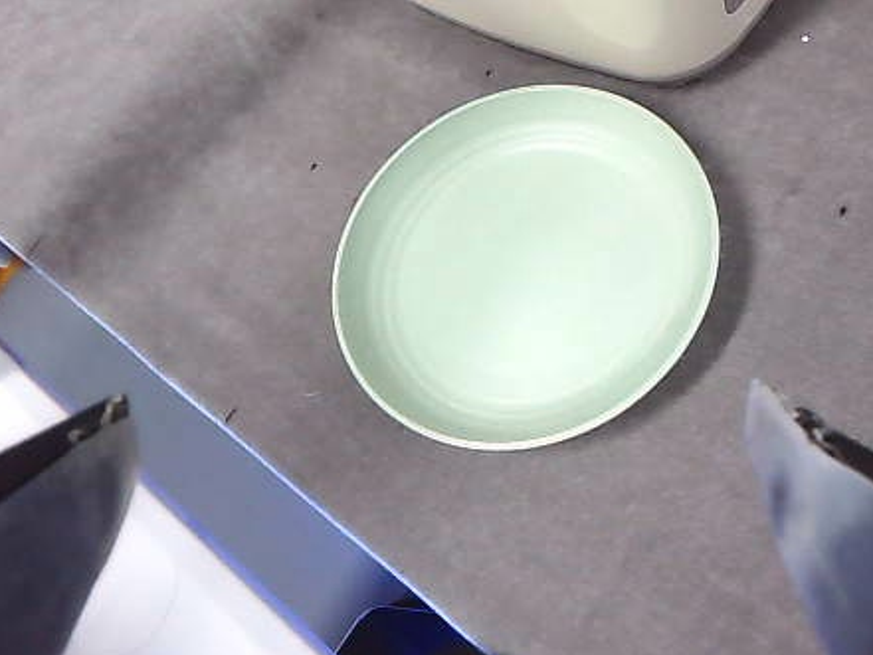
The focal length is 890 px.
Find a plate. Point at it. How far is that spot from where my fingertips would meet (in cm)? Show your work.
Where the fingertips would meet: pixel (450, 420), depth ≈ 13.4 cm
Plate: pixel (525, 262), depth ≈ 45.7 cm
Ahead = object depth − fingertip depth = 45.7 − 13.4 = 32.3 cm
Right of the fingertips ≈ 3.8 cm
Down from the fingertips ≈ -1.9 cm
Distance = √(ahead² + right² + down²) = √(32.3² + 3.8² + (-1.9)²) = 32.6 cm
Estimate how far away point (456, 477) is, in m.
0.426
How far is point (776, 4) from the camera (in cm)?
47.6
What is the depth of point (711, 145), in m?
0.453
